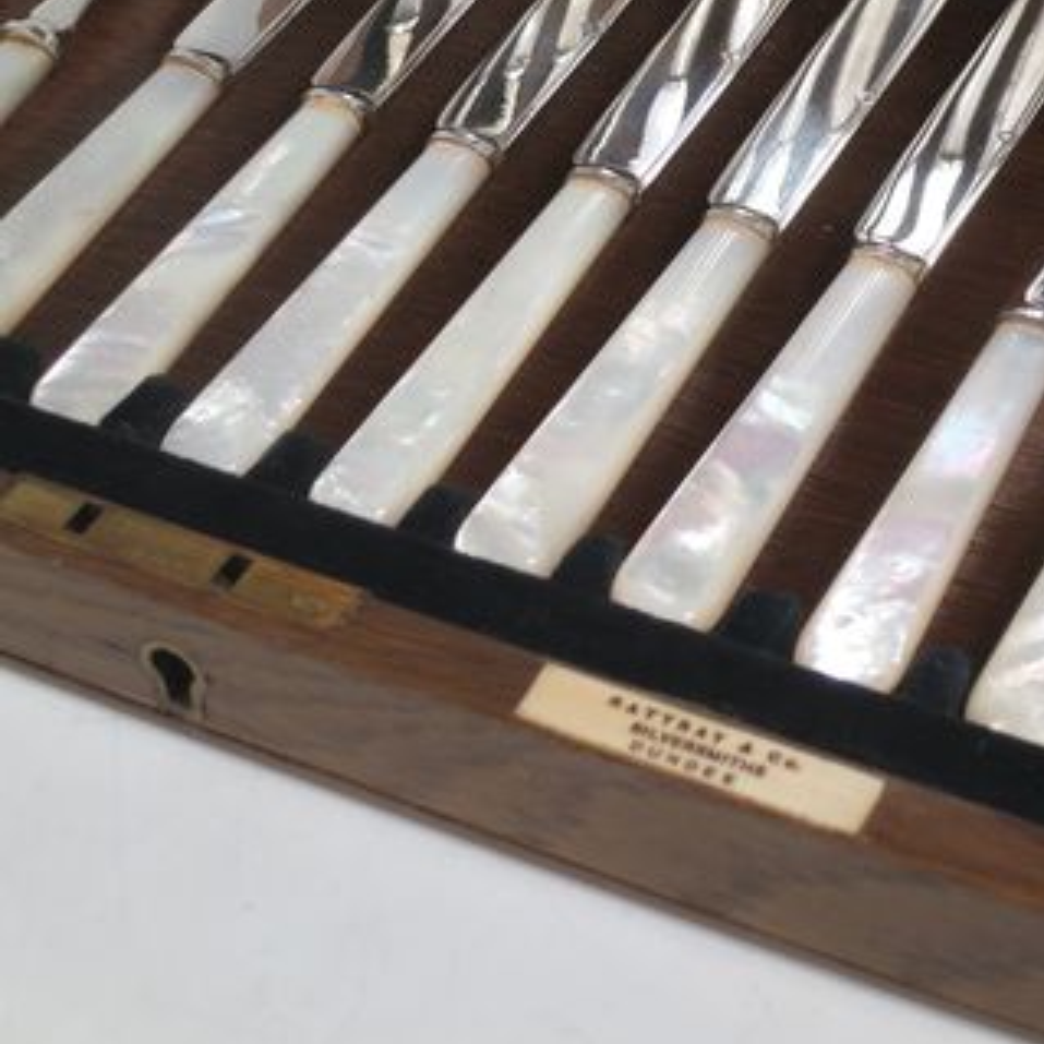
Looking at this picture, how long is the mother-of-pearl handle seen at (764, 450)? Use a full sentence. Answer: The real-world length of the mother-of-pearl handle seen at (764, 450) comes to approximately 8.3 cm.
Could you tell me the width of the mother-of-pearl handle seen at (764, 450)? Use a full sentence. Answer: The mother-of-pearl handle seen at (764, 450) is approximately 1.8 cm in width.
